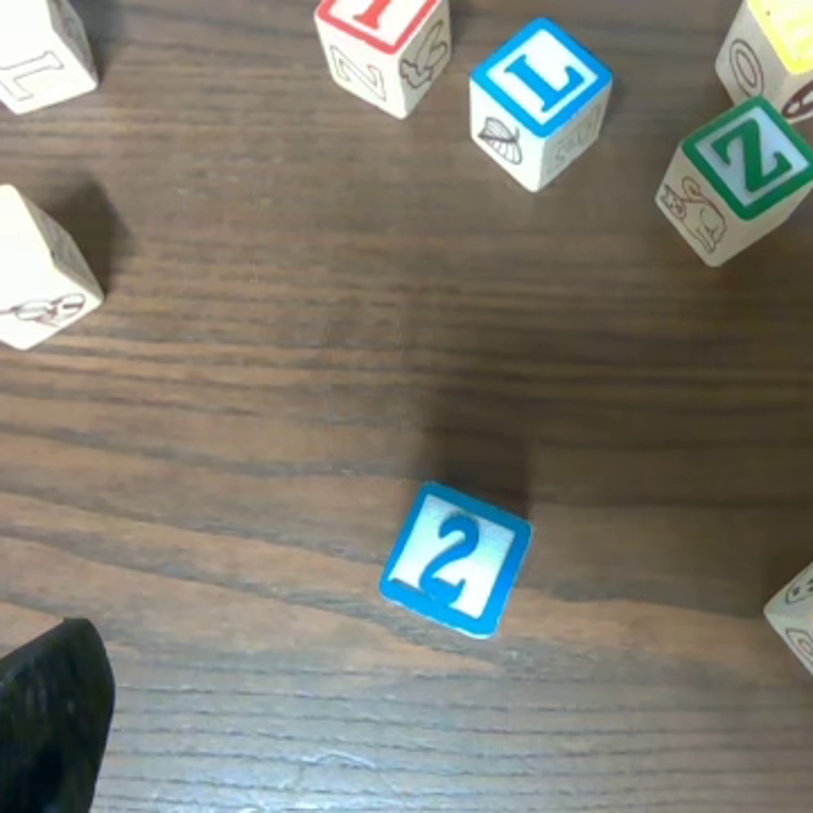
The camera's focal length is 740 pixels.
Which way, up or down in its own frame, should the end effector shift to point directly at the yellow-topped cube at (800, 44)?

up

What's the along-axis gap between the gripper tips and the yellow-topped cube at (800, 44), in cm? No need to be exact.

16 cm

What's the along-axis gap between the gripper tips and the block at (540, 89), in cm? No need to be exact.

15 cm

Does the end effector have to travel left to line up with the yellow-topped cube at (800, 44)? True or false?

false

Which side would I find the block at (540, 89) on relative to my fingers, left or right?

right

